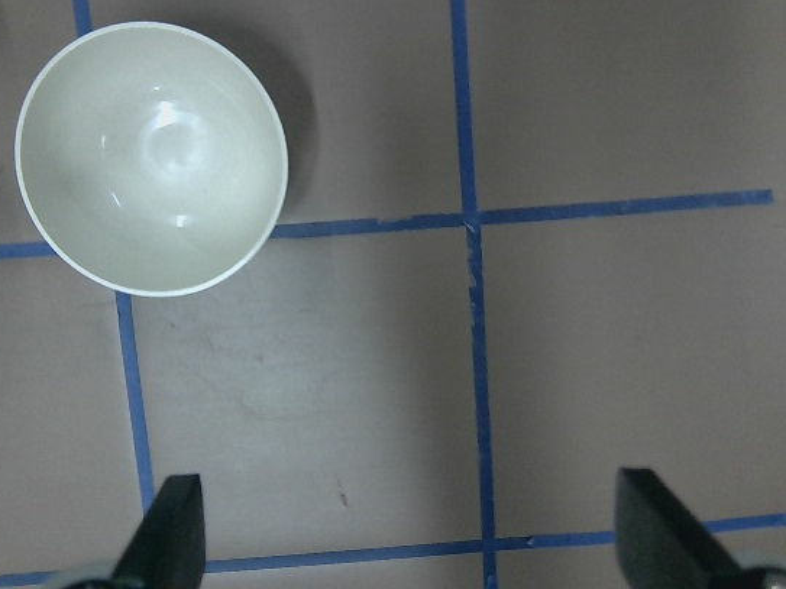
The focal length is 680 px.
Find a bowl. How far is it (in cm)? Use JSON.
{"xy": [151, 154], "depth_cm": 44.9}
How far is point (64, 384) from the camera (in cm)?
48.0
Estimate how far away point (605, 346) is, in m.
0.485
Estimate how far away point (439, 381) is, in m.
0.487
